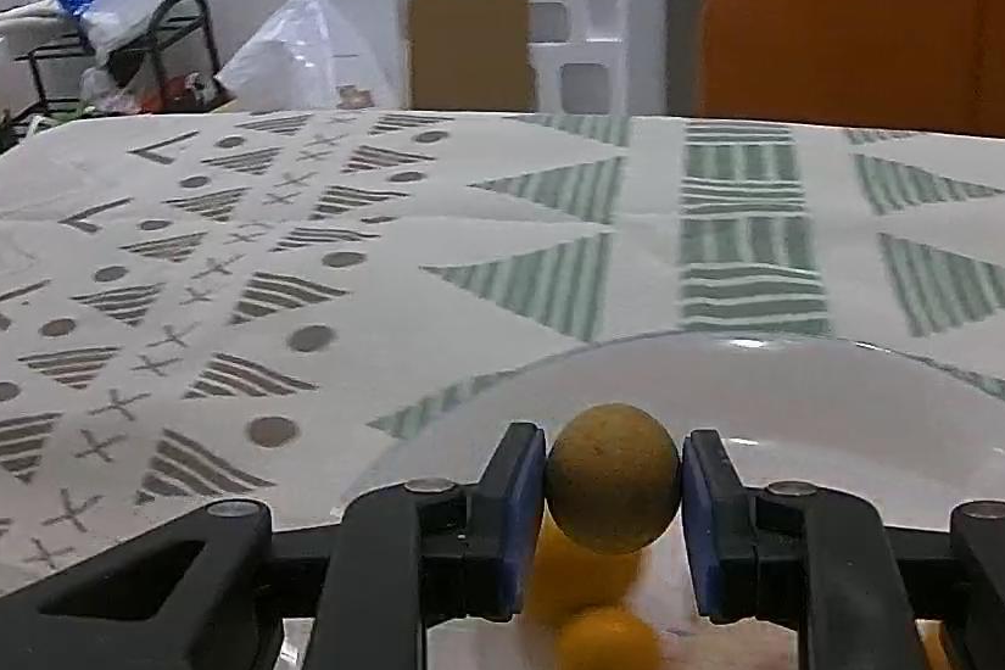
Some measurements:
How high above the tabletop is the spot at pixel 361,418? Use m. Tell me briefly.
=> Its height is 0.00 m.
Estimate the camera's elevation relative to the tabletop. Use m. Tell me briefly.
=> It's 0.20 m up.
